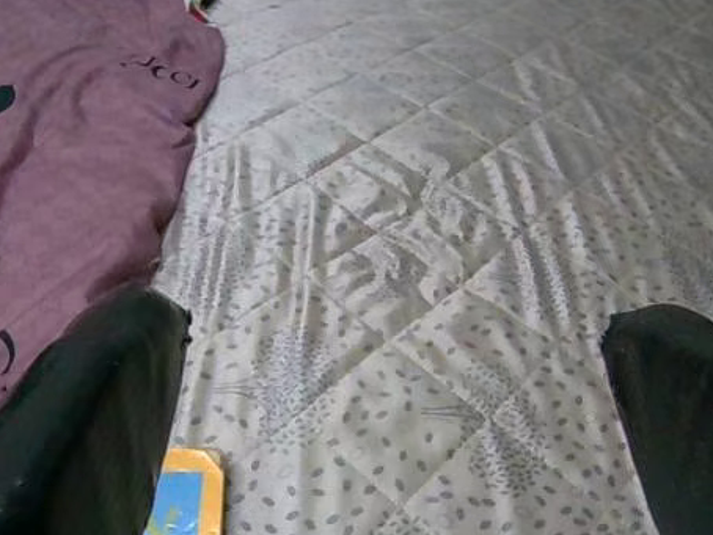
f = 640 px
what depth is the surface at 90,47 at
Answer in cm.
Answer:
69.9 cm
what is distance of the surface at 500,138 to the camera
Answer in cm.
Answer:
69.3 cm
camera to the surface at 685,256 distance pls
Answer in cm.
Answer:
59.5 cm
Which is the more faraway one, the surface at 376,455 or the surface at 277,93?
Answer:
the surface at 277,93
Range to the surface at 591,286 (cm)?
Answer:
55.7 cm
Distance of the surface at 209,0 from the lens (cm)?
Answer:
83.1 cm
